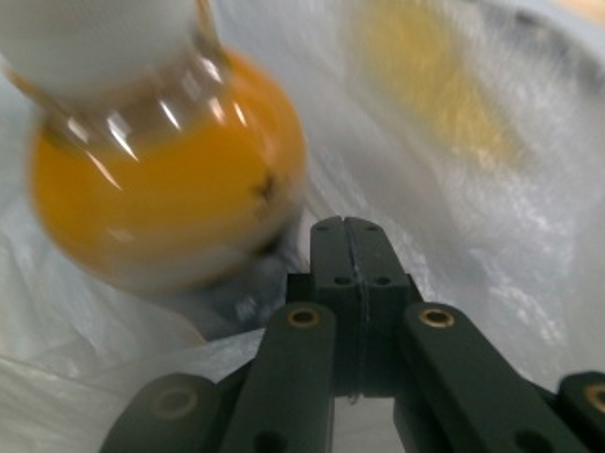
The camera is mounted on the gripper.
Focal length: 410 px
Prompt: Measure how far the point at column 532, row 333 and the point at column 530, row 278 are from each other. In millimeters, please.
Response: 28 millimetres.

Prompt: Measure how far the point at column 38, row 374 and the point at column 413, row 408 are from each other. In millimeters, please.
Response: 189 millimetres.

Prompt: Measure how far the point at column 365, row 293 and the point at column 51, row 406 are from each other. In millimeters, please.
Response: 174 millimetres.

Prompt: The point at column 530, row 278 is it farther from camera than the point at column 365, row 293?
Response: Yes.

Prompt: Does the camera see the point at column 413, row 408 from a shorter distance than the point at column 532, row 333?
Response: Yes.

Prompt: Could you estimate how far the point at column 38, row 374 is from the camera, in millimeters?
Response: 190 millimetres.

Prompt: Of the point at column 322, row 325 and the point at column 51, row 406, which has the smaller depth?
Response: The point at column 322, row 325.

